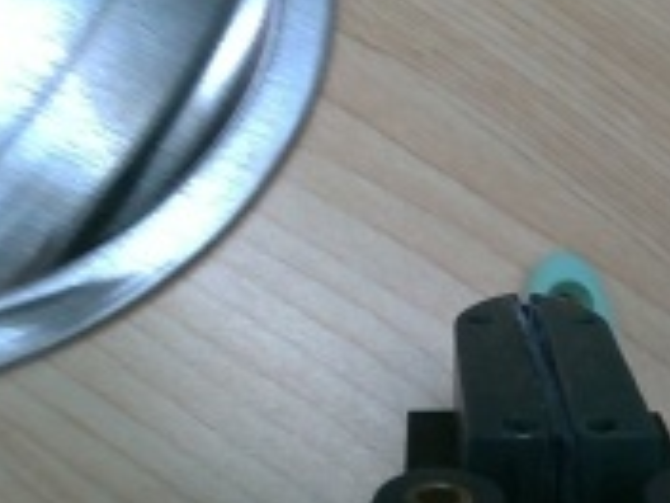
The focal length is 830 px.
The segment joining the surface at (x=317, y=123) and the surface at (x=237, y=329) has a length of 4 cm.
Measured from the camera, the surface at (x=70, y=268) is 14 cm away.
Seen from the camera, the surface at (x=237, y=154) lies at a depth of 14 cm.
